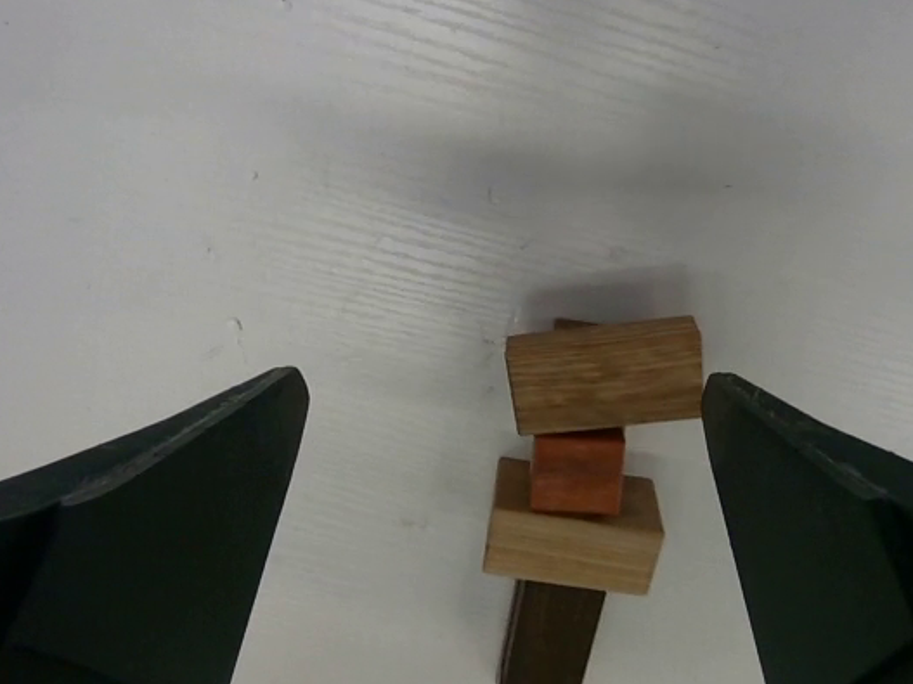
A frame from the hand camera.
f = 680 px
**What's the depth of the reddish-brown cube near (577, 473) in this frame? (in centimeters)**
Roughly 22.0 centimeters.

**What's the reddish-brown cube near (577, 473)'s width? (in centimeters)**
Roughly 3.0 centimeters.

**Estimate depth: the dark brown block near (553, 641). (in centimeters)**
Roughly 24.8 centimeters.

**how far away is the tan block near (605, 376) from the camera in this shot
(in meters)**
Roughly 0.206 meters.

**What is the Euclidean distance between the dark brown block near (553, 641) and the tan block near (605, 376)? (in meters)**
Roughly 0.112 meters.

